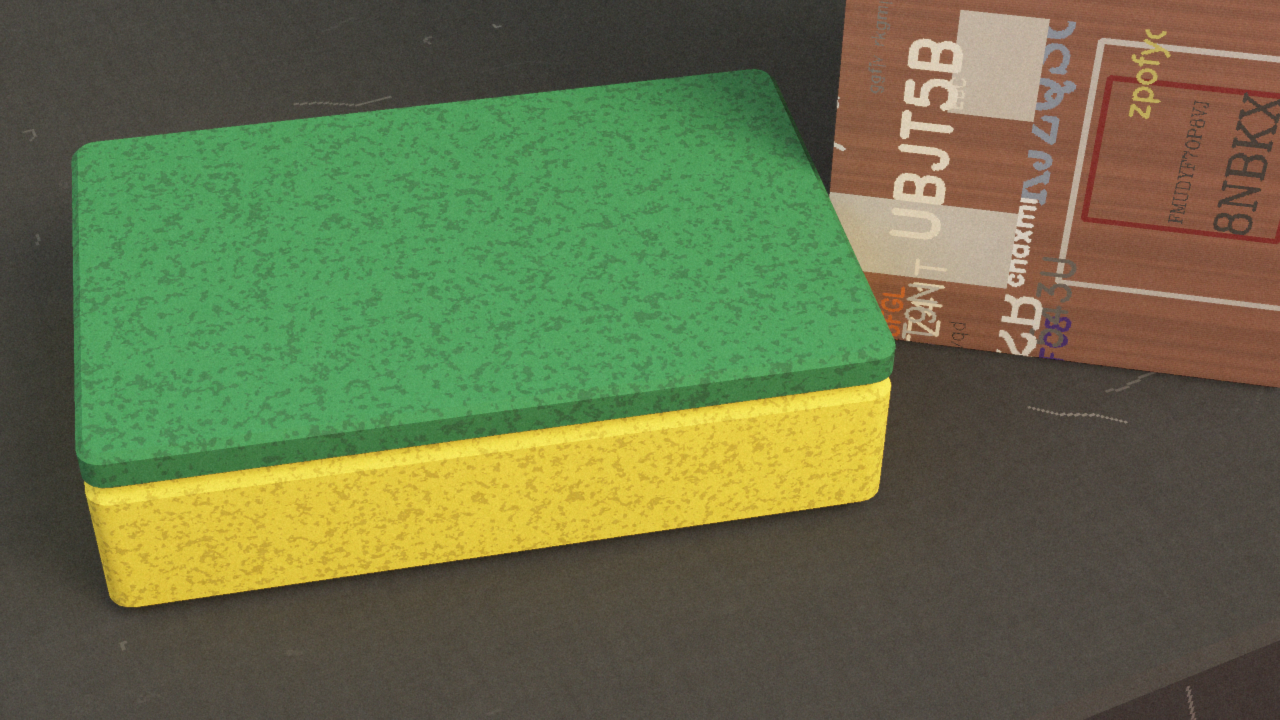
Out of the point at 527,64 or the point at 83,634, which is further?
the point at 527,64

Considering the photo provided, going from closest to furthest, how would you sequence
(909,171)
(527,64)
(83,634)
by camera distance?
(83,634) < (909,171) < (527,64)

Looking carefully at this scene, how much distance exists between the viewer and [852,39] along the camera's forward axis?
0.930 ft

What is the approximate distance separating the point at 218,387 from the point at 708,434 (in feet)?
0.21

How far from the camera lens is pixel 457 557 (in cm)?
28.0

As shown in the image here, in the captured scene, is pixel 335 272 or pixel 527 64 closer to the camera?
pixel 335 272

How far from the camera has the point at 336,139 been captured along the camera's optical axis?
0.31 meters

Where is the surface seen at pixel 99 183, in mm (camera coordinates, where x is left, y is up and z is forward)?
(76, 25, 297)

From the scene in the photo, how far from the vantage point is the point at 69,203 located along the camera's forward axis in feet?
1.12

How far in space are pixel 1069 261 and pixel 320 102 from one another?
0.445 ft

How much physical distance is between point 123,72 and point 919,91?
154 mm

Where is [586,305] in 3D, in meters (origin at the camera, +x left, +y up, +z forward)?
(0.007, 0.007, 0.278)

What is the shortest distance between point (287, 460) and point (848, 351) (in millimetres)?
73

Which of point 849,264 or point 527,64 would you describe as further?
point 527,64

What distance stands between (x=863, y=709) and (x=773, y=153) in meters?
0.08

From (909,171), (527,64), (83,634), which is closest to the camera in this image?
(83,634)

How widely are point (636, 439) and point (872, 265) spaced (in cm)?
5.5

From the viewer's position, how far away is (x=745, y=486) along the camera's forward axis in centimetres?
28.2

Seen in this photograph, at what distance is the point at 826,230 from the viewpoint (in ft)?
0.95

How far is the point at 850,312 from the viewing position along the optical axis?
27.7 cm

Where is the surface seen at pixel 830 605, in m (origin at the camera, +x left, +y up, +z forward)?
(-0.025, -0.032, 0.277)

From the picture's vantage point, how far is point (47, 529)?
286mm

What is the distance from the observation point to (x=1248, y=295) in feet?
0.98
